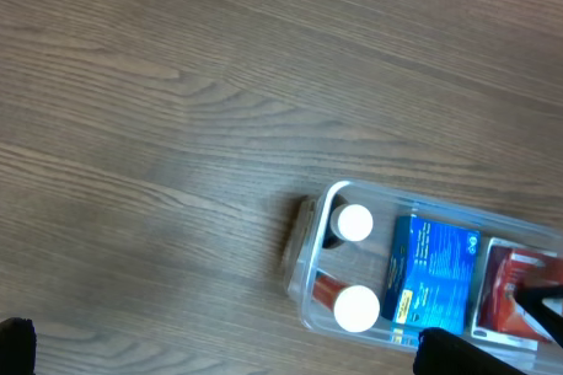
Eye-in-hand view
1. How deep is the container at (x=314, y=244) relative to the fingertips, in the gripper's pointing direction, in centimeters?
About 21.0 centimeters
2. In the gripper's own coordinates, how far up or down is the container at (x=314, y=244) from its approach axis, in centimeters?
Down 10.5 centimeters
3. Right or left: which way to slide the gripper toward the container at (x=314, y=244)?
Right
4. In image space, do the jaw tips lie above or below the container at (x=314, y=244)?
Below
